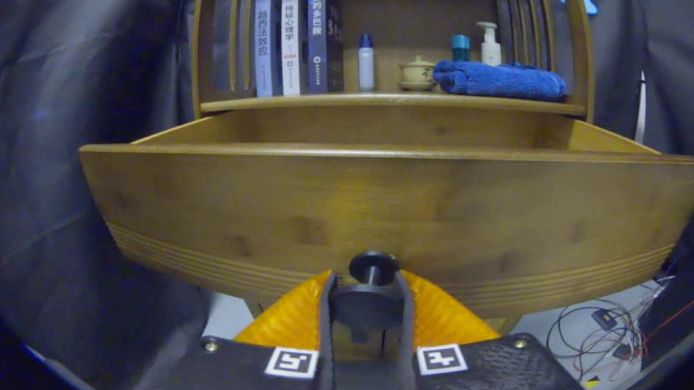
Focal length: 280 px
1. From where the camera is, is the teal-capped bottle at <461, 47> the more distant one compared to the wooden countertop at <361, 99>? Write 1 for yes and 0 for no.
1
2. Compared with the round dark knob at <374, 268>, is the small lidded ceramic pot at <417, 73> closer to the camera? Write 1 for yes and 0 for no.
0
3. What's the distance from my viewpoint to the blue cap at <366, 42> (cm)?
50.7 centimetres
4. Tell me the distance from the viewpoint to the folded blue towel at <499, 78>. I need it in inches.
11.9 inches
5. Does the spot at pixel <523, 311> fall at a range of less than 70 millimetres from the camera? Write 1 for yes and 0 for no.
0
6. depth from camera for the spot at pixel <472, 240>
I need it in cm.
13.6 centimetres
